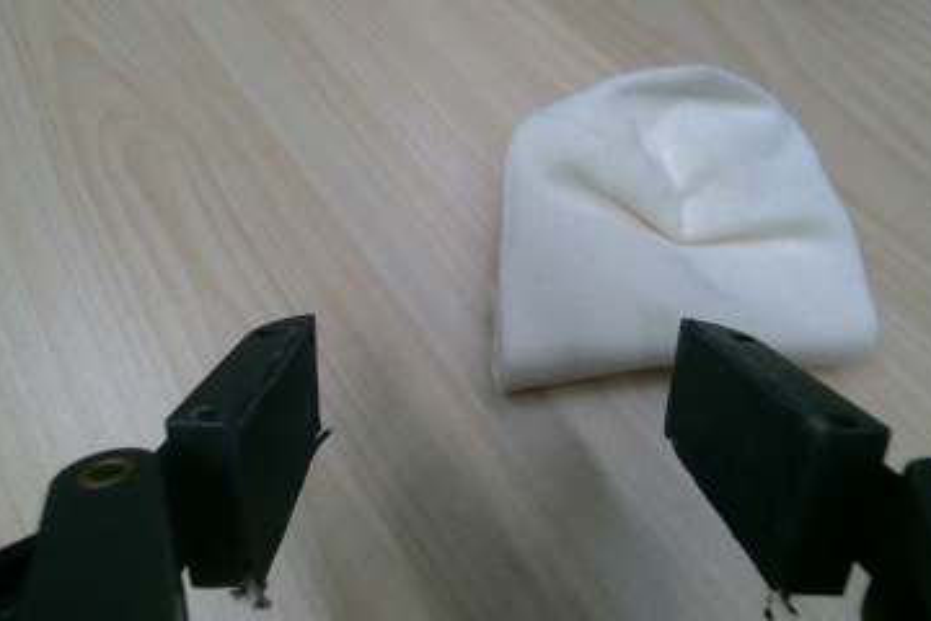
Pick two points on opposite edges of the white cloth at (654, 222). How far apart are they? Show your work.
True span ≈ 8.1 cm
Edges: (502, 235), (842, 208)
Apparent span = √((842 - 502)² + (235 - 208)²) = 341 px
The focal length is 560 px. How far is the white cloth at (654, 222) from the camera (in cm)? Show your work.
Distance = focal length × true span / apparent span = 560 × 8.1 / 341 = 13.3 cm
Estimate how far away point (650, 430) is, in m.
0.130
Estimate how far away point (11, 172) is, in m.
0.159
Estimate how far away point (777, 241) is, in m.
0.133
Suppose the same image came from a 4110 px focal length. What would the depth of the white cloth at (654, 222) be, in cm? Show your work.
Distance = focal length × true span / apparent span = 4110 × 8.1 / 341 = 97.6 cm
